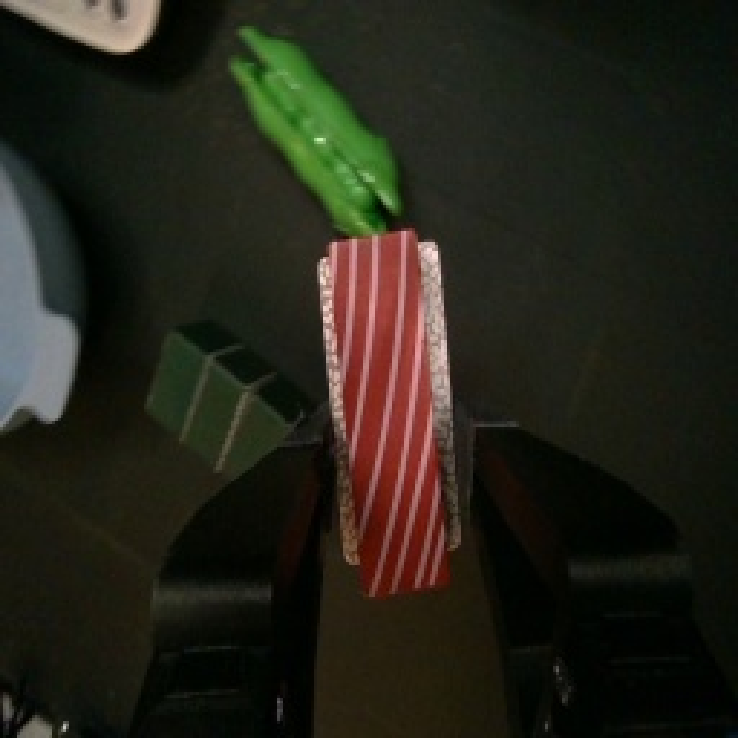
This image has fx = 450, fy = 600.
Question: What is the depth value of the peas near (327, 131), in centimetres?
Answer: Estimated at 19.3 cm.

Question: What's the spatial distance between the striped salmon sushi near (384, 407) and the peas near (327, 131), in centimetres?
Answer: About 11.5 cm.

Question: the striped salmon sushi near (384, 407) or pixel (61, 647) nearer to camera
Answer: It's the striped salmon sushi near (384, 407).

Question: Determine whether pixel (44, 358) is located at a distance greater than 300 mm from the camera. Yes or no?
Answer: No

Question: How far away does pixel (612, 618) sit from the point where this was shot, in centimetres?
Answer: 7.1 cm, roughly.

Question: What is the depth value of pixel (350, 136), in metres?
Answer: Approximately 0.193 m.

